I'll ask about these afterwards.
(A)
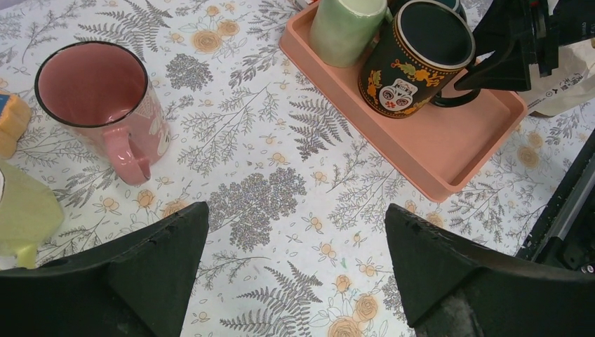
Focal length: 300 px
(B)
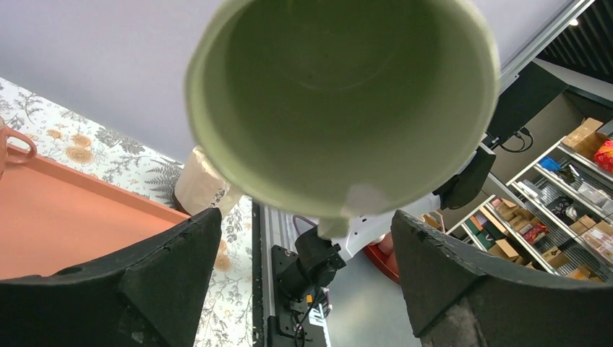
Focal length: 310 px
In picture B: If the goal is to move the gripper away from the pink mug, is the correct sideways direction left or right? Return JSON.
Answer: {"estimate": "right"}
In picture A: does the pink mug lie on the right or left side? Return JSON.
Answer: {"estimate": "left"}
